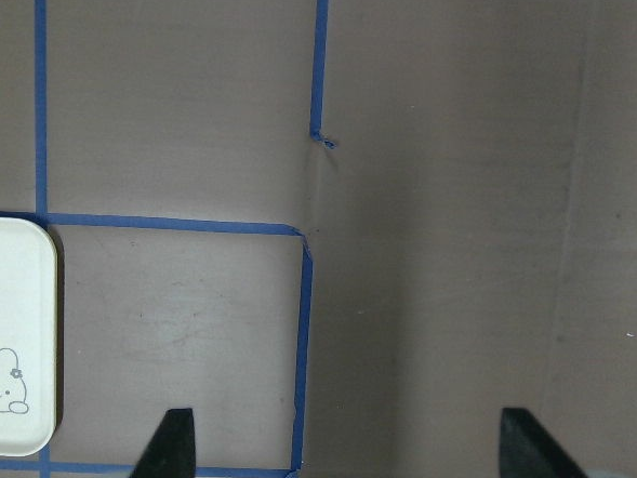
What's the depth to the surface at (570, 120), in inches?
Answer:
The camera is 18.0 in from the surface at (570, 120).
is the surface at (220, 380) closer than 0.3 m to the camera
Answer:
no
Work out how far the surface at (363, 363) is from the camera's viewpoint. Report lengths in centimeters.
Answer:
That's 47.9 cm.
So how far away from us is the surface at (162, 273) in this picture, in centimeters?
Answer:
I'd estimate 45.9 cm.
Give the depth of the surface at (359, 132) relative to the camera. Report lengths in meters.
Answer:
Roughly 0.451 m.
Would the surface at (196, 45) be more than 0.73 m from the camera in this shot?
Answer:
no
